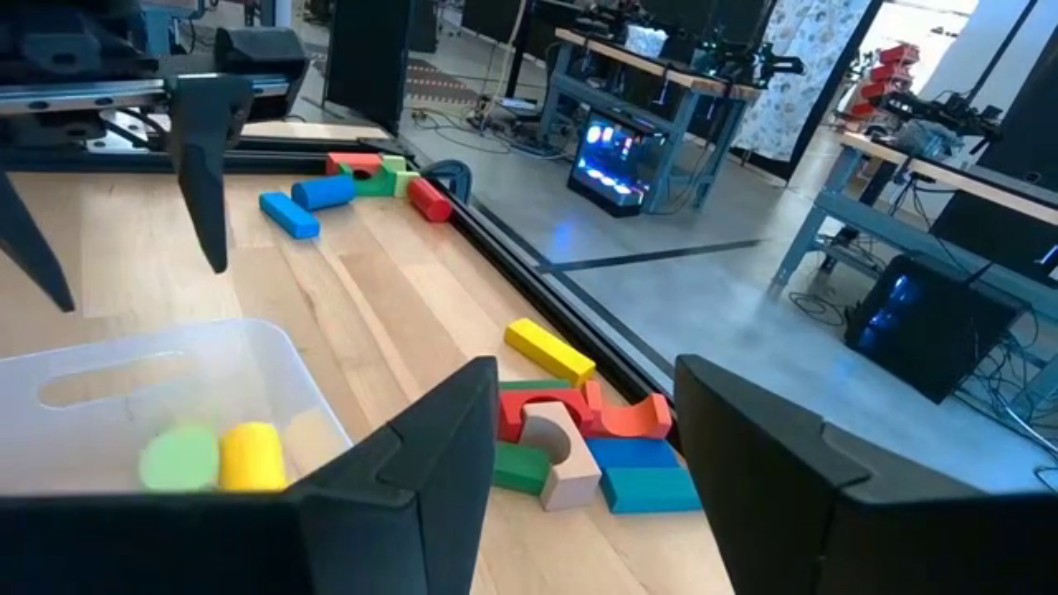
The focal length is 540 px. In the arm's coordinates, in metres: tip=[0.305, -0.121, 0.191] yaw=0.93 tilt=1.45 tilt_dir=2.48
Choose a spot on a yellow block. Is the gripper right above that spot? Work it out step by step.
Yellow block: pixel (252, 448)
Where the gripper would land: below the image
Offset right in the image ~ -0.119 m
Offset up in the image ~ 0.117 m
Image right, in the arm's axes = (cos(yaw), sin(yaw)) = (cos(0.93), sin(0.93)) = (0.598, 0.802)
Image up, in the arm's axes = (-sin(yaw), cos(yaw)) = (-0.802, 0.598)
Move = offset right * image right + offset up * image up = -0.119 * (0.598, 0.802) + 0.117 * (-0.802, 0.598) = (-0.165, -0.025) m
Goal = tip + move = (0.305, -0.121) + (-0.165, -0.025) = (0.140, -0.146) m
Distance to move = sqrt((-0.165)**2 + (-0.025)**2) = 0.167 m
Lined up (within 0.02 m)? 0.167 >= 0.02, so no
